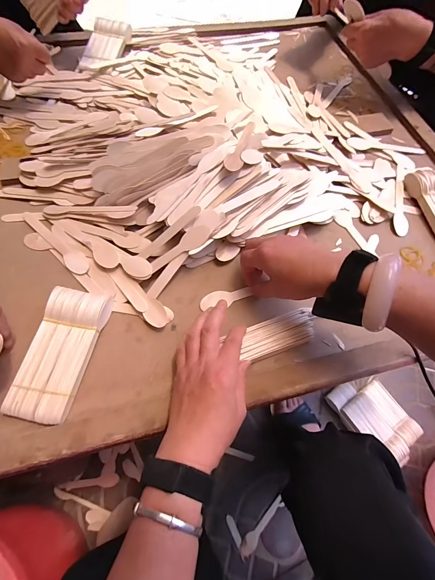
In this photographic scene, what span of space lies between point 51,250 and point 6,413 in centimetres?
22.5

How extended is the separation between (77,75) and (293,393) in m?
0.760

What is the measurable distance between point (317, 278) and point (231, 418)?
16.7 cm

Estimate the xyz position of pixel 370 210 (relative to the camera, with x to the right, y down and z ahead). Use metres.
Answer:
(0.258, -0.135, 0.495)

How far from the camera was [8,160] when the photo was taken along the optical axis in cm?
50.5

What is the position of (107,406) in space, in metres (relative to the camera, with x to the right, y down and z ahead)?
(-0.132, 0.140, 0.351)

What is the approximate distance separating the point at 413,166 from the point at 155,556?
0.691 meters

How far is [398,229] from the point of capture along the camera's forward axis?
0.488 metres

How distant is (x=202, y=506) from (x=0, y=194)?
0.541 metres

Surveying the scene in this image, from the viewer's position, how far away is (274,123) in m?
0.532

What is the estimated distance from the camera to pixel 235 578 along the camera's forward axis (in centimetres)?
63.8

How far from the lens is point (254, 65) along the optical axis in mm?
664

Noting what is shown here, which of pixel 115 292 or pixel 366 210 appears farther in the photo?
pixel 366 210

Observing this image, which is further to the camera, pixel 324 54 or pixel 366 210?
pixel 324 54

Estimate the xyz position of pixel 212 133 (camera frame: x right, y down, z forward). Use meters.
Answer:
(-0.008, -0.255, 0.475)

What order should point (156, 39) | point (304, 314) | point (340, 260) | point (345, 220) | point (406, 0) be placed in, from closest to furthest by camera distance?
point (340, 260) < point (304, 314) < point (345, 220) < point (156, 39) < point (406, 0)

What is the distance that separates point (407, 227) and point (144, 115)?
493mm

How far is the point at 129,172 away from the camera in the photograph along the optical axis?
449 mm

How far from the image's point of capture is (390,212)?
498 mm

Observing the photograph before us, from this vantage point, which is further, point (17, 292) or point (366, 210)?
point (366, 210)

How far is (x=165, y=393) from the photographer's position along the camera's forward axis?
361mm

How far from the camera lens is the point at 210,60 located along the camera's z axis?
65.0 centimetres

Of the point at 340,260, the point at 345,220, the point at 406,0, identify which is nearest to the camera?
the point at 340,260
